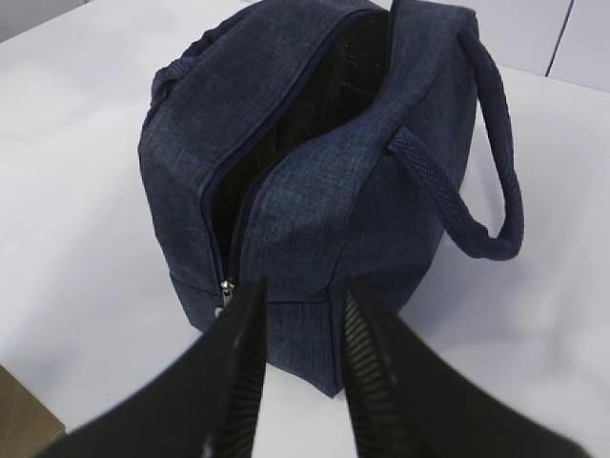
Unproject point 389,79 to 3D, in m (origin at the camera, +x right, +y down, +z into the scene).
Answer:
(0.046, -0.074, 0.265)

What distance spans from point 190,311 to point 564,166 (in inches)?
14.40

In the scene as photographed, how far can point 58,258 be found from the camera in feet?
1.355

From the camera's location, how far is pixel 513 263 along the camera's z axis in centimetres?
37.4

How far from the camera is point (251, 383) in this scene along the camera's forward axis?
9.4 centimetres

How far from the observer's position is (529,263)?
373 mm

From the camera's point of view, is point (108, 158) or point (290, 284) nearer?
point (290, 284)

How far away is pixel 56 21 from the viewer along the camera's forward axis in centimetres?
75.4

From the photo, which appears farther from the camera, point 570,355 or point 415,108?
point 570,355

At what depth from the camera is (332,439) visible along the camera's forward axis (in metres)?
0.293

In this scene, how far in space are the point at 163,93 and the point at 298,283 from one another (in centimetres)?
12.2

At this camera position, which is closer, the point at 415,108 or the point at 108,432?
the point at 108,432

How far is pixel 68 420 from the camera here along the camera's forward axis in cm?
31.5

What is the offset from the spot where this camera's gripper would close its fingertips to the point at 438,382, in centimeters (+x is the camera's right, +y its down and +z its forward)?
(2.2, 0.1, -4.8)

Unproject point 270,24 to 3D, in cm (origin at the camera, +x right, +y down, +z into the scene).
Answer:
(-2.1, -10.8, 27.1)

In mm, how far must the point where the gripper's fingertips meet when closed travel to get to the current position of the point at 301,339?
167

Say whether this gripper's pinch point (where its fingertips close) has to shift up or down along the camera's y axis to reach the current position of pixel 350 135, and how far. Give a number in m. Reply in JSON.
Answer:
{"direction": "up", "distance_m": 0.061}

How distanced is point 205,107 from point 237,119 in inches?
0.69

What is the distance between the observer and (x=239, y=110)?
245 millimetres

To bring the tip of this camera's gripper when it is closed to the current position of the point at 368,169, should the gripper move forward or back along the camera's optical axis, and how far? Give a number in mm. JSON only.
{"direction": "forward", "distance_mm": 87}

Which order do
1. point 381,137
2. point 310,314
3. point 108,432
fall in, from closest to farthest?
point 108,432
point 381,137
point 310,314

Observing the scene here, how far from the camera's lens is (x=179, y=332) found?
1.160 ft

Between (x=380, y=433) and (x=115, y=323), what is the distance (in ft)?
1.092

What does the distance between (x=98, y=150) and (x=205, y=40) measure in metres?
0.266

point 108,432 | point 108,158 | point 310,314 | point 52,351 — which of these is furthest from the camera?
point 108,158

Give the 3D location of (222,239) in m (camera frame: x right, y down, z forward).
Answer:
(-0.043, 0.014, 0.240)

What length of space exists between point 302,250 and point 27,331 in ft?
0.877
